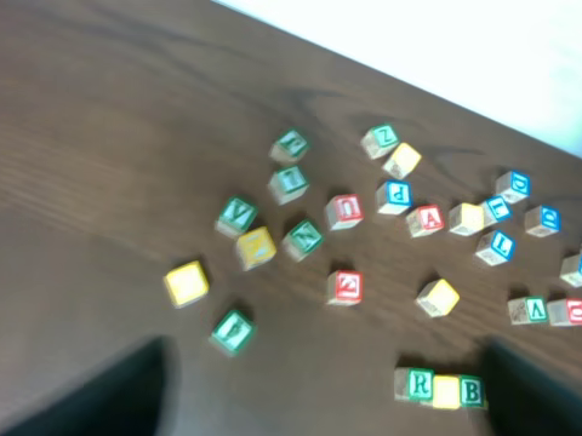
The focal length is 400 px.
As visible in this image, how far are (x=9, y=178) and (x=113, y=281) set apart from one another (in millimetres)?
145

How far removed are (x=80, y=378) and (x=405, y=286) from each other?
0.340 metres

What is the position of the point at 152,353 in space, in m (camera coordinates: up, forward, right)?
(-0.030, 0.089, -0.030)

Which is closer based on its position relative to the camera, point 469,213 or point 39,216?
point 39,216

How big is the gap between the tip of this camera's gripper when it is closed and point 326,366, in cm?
33.6

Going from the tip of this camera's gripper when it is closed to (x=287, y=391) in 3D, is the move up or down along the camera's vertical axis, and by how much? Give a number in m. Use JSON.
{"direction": "down", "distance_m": 0.139}

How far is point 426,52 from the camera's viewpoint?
51.2 cm

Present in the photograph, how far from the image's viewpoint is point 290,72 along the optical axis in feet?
1.709

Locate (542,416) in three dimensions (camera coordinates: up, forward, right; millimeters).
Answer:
(-32, 61, 41)

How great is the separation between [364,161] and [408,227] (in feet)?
0.328

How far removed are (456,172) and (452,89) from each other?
0.415 ft

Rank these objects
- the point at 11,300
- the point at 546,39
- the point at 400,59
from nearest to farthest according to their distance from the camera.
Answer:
1. the point at 11,300
2. the point at 546,39
3. the point at 400,59

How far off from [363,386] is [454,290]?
16.4 centimetres

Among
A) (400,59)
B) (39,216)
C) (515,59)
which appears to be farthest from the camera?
(400,59)

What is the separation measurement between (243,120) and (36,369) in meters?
0.323

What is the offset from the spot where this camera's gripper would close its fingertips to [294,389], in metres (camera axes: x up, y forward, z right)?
(-0.138, 0.299, -0.002)

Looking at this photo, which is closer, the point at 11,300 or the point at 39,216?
the point at 11,300

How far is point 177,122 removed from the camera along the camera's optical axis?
1.514ft

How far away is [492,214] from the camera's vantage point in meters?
0.483

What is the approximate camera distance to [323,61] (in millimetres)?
540

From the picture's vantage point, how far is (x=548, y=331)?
0.479 m

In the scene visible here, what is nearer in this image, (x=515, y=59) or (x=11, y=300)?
(x=11, y=300)

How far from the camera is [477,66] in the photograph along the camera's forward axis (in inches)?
19.91

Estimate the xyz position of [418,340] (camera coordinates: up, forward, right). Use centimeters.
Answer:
(-14.0, 43.8, 14.6)

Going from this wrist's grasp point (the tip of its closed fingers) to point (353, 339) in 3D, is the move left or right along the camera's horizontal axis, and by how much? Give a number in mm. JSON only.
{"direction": "right", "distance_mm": 62}

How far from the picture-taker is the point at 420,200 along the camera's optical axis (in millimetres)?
500

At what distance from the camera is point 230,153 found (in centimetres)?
46.3
